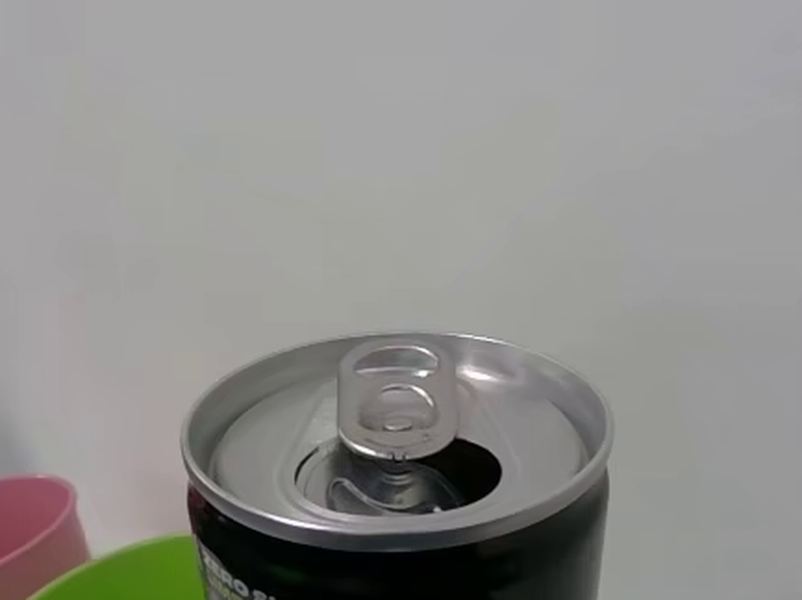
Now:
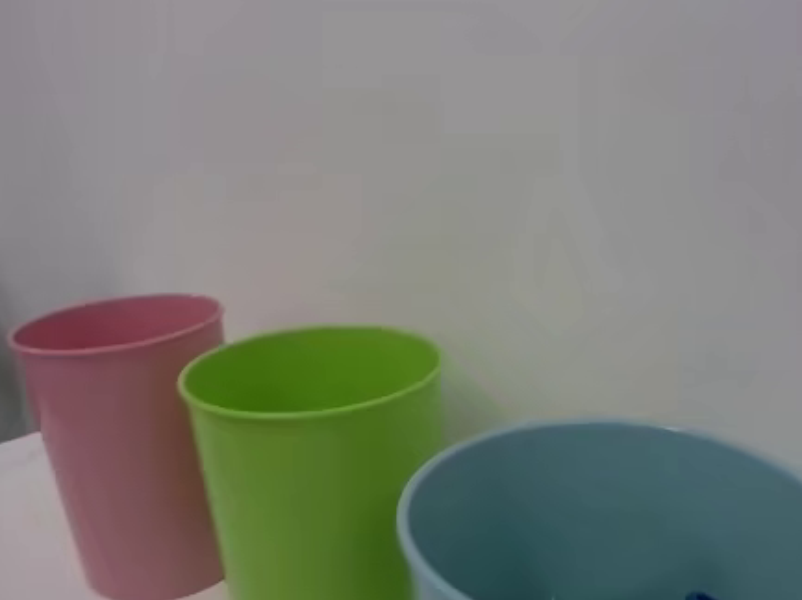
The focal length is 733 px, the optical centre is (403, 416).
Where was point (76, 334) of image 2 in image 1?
out of view
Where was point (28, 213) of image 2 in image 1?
out of view
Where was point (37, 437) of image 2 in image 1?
out of view
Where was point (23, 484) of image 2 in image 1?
out of view
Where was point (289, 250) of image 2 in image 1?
[152, 410]
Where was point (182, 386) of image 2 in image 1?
out of view
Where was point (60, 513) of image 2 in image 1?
out of view
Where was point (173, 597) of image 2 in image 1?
out of view
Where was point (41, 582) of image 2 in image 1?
out of view
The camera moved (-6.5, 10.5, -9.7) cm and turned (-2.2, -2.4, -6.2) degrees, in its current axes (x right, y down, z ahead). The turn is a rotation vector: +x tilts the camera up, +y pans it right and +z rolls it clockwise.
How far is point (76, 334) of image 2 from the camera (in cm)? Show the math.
In image 1: out of view, so can't triangulate
Depth by eye ≈ 61.5 cm
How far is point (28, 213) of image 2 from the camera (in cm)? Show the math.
In image 1: out of view, so can't triangulate
Depth by eye ≈ 126.4 cm
